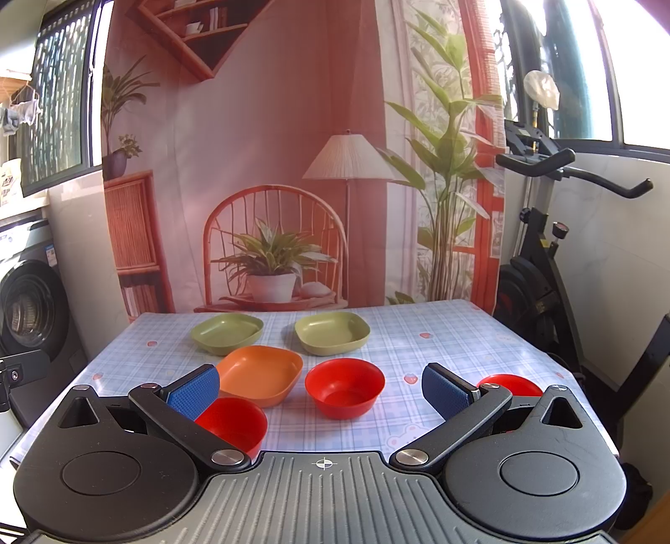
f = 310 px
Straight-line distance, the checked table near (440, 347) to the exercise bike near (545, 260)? 53.2cm
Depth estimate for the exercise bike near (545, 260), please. 78.3cm
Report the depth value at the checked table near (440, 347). 59.8cm
